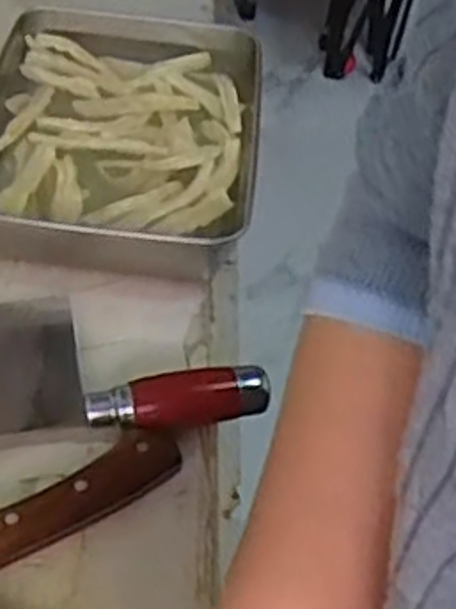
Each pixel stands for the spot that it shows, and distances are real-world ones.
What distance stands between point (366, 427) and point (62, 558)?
0.720 ft

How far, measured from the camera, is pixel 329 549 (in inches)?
13.57

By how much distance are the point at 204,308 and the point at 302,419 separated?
0.887 feet

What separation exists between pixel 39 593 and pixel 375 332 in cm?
23.3

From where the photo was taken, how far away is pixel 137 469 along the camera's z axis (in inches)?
20.88

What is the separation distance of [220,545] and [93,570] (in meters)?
0.065

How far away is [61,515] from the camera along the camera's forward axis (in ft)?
1.665

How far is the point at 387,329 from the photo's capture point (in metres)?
0.368

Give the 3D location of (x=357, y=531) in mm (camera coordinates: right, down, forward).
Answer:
(42, 75, 347)

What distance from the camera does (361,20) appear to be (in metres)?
1.955

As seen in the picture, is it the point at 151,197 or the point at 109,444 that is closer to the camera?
the point at 109,444

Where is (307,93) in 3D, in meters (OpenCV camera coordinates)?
(0.157, -0.420, 2.038)

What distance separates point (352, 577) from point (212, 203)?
1.181ft

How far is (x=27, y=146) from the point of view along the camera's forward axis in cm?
68.6

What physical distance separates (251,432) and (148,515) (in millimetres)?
80

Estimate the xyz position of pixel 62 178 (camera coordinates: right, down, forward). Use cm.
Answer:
(-10.9, -8.3, 66.8)

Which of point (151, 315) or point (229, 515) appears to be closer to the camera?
point (229, 515)

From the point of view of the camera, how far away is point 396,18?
2.004 metres

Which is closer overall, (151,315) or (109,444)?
(109,444)

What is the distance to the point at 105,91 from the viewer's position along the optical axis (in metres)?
0.737

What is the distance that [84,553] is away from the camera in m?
0.519
